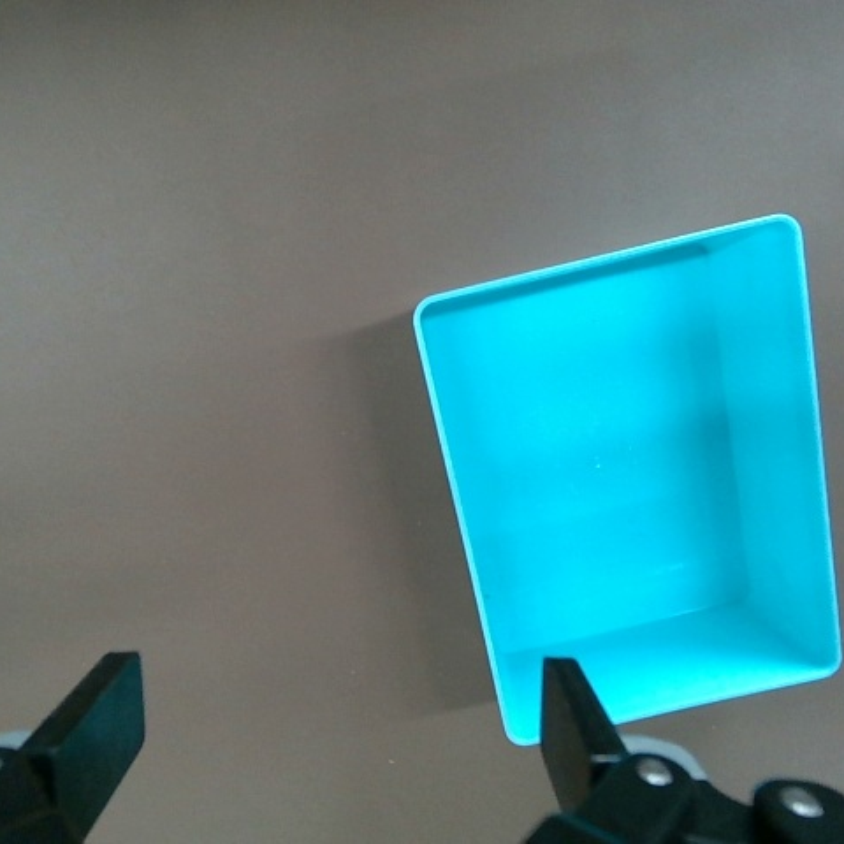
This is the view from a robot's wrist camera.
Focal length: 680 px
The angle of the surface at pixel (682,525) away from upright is 89°.
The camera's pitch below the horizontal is 78°.
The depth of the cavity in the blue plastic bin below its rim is 0.098 metres.
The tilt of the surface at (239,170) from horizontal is 0°.
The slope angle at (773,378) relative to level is 86°.
